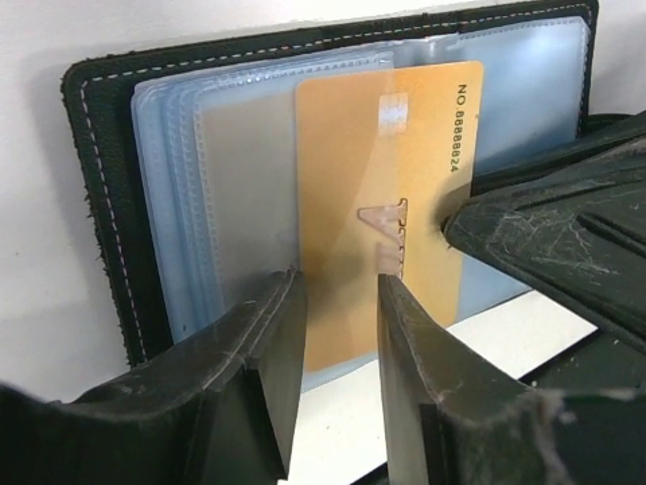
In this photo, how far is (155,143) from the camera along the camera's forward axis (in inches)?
4.83

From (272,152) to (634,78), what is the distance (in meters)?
0.150

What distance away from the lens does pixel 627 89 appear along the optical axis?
20.6cm

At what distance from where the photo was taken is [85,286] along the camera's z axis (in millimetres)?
138

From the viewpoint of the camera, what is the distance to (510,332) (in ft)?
0.766

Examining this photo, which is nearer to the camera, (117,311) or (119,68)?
(119,68)

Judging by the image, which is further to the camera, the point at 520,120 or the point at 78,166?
the point at 520,120

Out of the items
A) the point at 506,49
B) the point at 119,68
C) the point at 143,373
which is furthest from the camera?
the point at 506,49

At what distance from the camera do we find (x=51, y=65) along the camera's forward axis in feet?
0.380

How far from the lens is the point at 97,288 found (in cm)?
13.9

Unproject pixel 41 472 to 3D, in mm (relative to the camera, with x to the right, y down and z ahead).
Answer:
(-18, 15, 39)

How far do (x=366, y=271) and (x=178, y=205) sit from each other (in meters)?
0.058

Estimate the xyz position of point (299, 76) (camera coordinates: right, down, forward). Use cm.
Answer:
(-0.5, -3.8, 13.2)

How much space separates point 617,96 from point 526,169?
0.065 metres

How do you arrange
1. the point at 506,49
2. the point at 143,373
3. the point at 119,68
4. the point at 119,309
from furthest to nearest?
the point at 506,49 → the point at 119,309 → the point at 119,68 → the point at 143,373

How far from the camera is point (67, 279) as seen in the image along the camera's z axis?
5.32 inches

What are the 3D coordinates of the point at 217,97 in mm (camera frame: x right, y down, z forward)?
(-22, -31, 125)

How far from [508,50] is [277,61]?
0.071 m

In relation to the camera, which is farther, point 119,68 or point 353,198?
point 353,198

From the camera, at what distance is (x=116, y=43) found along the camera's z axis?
119 mm

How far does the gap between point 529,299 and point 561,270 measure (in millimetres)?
75

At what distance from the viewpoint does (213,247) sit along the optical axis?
13.8 centimetres
